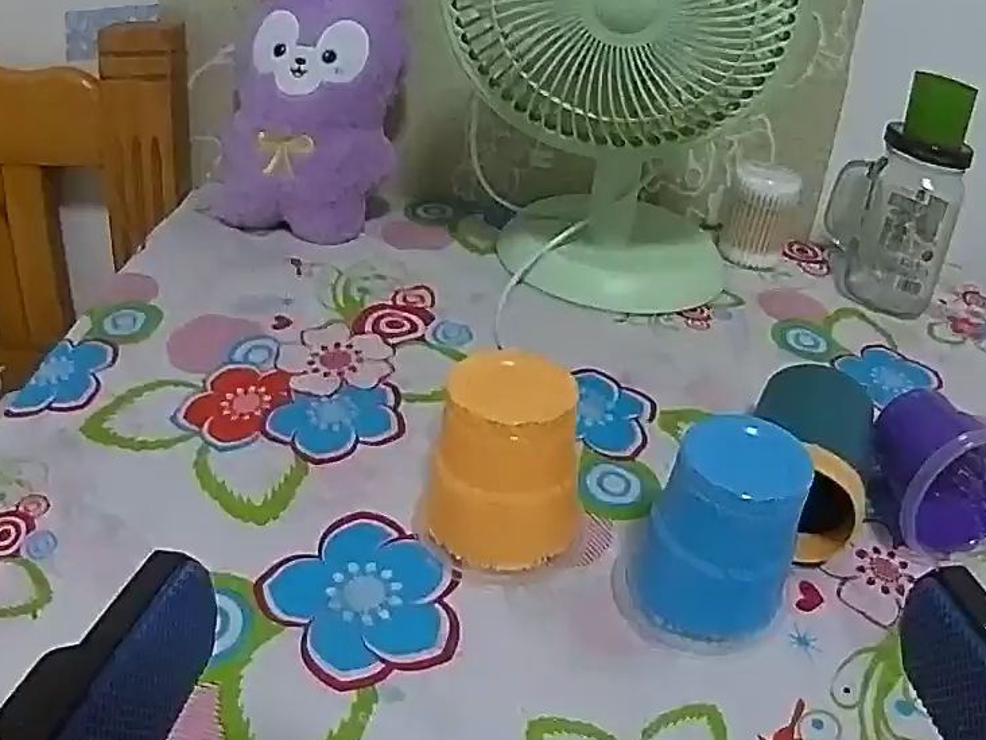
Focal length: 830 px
| the orange cup near (503, 477) actual length | 9.1 cm |
| viewer distance to the green desk fan | 44.6 cm |
| the orange cup near (503, 477) grip opening | 5.9 cm |
| the orange cup near (503, 477) distance from lens | 31.7 cm |
| the blue cup near (721, 527) distance to camera | 28.8 cm |
